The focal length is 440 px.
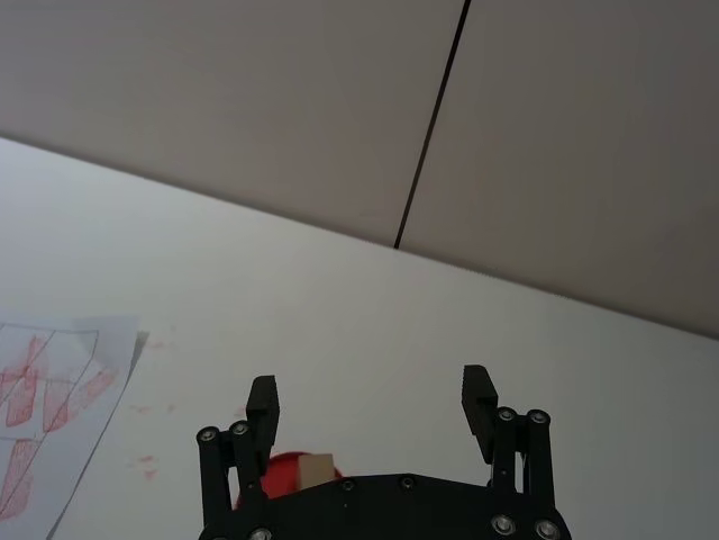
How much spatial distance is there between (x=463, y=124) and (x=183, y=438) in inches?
13.07

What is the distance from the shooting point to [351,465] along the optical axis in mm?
271

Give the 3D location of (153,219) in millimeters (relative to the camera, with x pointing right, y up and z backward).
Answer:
(-176, 42, -371)

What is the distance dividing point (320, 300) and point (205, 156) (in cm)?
21.9

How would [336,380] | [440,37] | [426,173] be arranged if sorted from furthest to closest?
[426,173] → [440,37] → [336,380]

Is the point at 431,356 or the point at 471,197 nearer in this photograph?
the point at 431,356

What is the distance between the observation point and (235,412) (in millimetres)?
276

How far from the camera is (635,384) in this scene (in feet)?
1.184

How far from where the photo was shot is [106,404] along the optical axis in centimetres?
26.2

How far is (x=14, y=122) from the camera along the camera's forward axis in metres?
0.473

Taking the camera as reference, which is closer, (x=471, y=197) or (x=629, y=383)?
(x=629, y=383)

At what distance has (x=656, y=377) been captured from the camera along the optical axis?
1.217ft

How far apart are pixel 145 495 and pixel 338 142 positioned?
32.3cm

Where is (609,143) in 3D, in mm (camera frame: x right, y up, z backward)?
(217, 111, -383)

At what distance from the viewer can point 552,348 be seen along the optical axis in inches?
14.52

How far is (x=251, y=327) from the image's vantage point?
0.322 metres

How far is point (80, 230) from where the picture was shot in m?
0.346

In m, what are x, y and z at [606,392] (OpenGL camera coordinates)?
(0.195, -0.097, -0.349)

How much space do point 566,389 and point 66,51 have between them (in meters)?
0.544

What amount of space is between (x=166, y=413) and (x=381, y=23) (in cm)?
33.5

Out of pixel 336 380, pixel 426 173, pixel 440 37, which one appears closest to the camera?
pixel 336 380

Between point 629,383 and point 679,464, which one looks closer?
point 679,464

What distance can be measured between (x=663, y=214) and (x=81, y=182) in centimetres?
52.9
